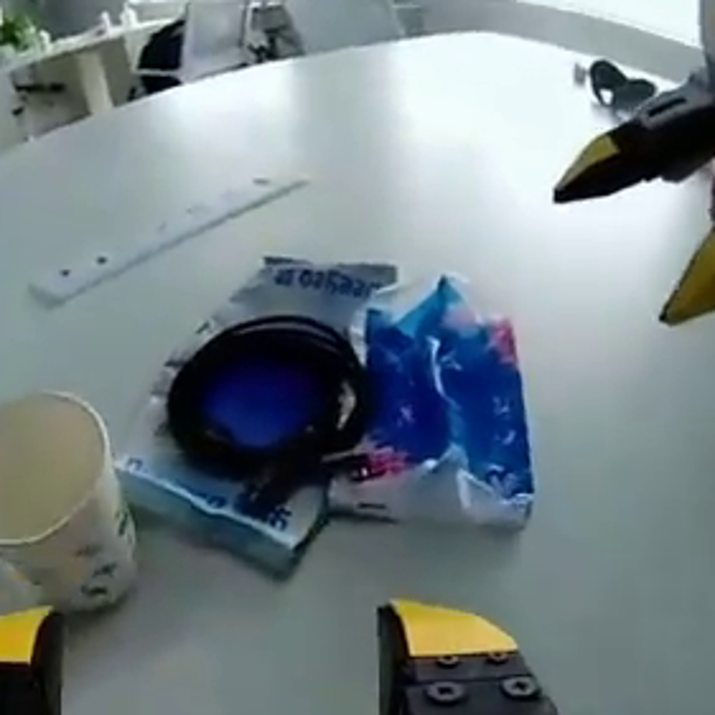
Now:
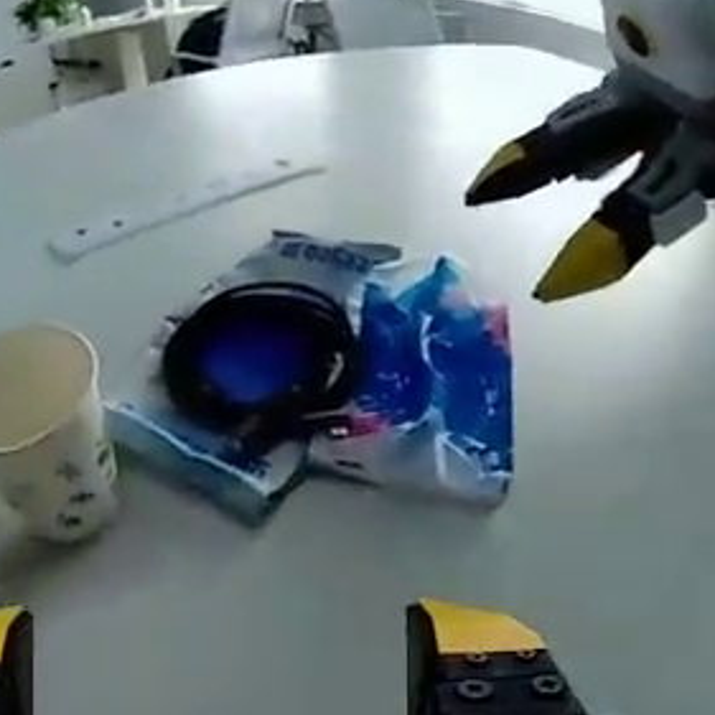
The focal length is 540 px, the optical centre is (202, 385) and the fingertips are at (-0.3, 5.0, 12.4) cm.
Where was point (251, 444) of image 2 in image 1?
[269, 493]
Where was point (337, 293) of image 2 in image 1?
[338, 322]
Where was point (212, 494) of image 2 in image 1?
[235, 549]
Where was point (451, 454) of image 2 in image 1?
[473, 486]
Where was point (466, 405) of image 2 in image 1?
[481, 430]
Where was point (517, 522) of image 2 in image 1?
[539, 546]
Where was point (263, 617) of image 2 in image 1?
[299, 669]
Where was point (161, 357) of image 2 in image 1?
[165, 406]
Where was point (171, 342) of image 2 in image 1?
[173, 389]
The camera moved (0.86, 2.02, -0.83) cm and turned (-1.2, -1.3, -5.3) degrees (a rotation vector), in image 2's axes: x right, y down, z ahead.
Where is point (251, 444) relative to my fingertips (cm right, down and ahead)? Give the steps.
Same point in image 1: (269, 493)
Lens distortion: small
Corrected for the turn = (269, 493) rotated by (1.2, 1.3, 5.3) degrees = (271, 488)
Parallax in y = 488 - 444 = 44 px
Pixels from centre = 488 - 385 = 103 px
Depth = (focal length · move down - pixels from centre · move ahead) / parallax = (540 · 2.02 - 103 · (-0.83)) / 44 = (1090.8 - (-85.49)) / 44 = 1176.29 / 44 = 26.7 cm
Right of the camera = (x - centre x) · depth / focal length = (251 - 202) · 26.7 / 540 = 2.4 cm
Down from the camera = (y - centre y) · depth / focal length = (444 - 385) · 26.7 / 540 = 2.9 cm
Offset = (right, down, depth) - fingertips = (2.4, 2.9, 26.7) - (-0.3, 5.0, 12.4) = (2.7, -2.1, 14.3) cm
Would closing now pinch that exact spot? no
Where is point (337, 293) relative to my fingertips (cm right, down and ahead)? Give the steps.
Same point in image 1: (338, 322)
Lens distortion: too large to triangulate
Estimated depth ≈ 34.0 cm
Right of the camera ≈ 8.7 cm
Down from the camera ≈ -6.0 cm
Offset = (right, down, depth) - fingertips = (8.7, -6.0, 34.0) - (-0.3, 5.0, 12.4) = (9.0, -11.0, 21.6) cm
Would closing now pinch that exact spot? no
